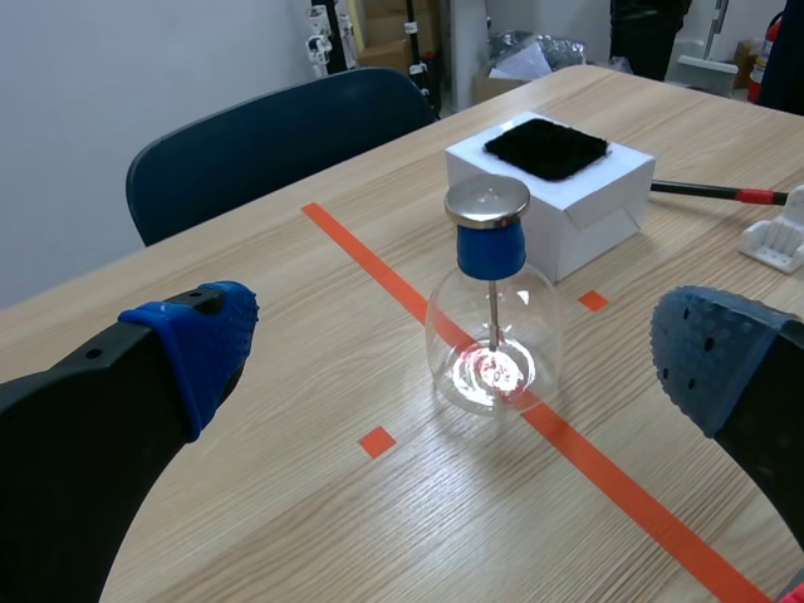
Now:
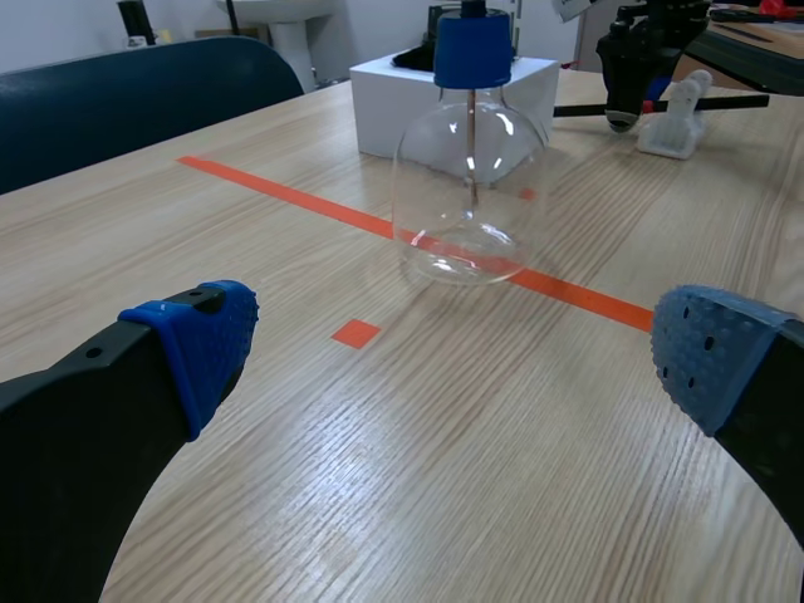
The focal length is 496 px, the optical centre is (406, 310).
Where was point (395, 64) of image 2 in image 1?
[485, 149]
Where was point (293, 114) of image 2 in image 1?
[411, 155]
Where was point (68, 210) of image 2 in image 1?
[216, 259]
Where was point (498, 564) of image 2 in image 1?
out of view
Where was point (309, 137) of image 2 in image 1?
[416, 190]
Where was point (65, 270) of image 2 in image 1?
hidden
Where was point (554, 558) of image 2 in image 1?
out of view
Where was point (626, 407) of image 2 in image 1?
[555, 578]
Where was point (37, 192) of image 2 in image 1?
[200, 234]
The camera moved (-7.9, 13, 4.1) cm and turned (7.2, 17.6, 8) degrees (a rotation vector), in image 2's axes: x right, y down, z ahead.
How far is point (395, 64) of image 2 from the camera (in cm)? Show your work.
In image 1: (485, 149)
Lens distortion: small
Without the rotation = (485, 149) rotated by (-7.2, -17.6, -8) degrees = (313, 217)
Shift in y = 217 - 64 = 153 px
Pixels from centre = 217 - 310 = -93 px
Depth = (focal length · move down - pixels from centre · move ahead) / shift = (496 · 13 - (-93) · 4.1) / 153 = (6448 - (-381.3)) / 153 = 6829.3 / 153 = 44.6 cm
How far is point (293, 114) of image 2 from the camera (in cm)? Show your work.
In image 1: (411, 155)
Lens distortion: small
Without the rotation = (411, 155) rotated by (-7.2, -17.6, -8) degrees = (239, 227)
Shift in y = 227 - 114 = 113 px
Pixels from centre = 227 - 310 = -83 px
Depth = (focal length · move down - pixels from centre · move ahead) / shift = (496 · 13 - (-83) · 4.1) / 113 = (6448 - (-340.3)) / 113 = 6788.3 / 113 = 60.1 cm
